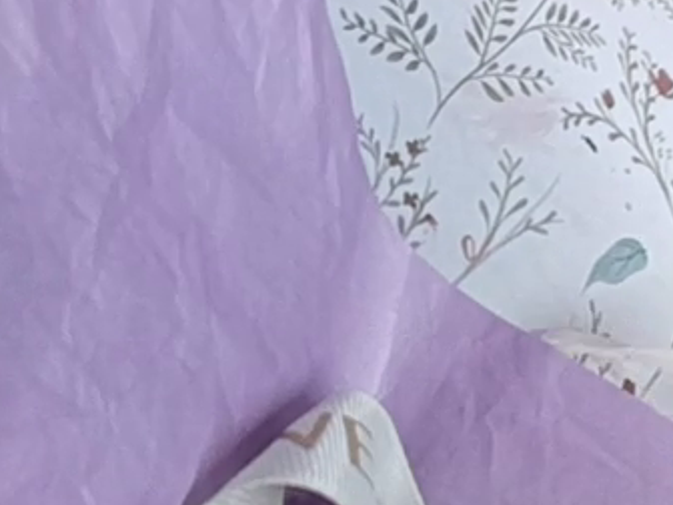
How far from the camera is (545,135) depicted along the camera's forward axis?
172 mm

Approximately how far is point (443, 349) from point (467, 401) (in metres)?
0.010

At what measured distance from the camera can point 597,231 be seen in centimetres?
17.0

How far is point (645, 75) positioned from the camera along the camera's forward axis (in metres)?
0.199

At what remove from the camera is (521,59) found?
0.584 ft

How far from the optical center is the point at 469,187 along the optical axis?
15.8cm

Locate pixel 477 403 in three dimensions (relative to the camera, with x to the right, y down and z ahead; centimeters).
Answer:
(2.3, 2.5, 10.7)

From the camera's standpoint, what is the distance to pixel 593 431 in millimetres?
99

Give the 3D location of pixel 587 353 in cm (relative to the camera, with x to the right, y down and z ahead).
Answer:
(6.1, 2.5, 15.7)

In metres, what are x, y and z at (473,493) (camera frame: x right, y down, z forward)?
(0.021, 0.037, 0.100)

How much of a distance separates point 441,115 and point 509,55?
0.110 ft

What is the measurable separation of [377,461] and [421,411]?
0.019 m

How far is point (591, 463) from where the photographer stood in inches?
3.82

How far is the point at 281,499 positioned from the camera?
7.6 centimetres

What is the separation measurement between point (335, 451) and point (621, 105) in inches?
6.05

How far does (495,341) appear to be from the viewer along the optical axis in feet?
0.369
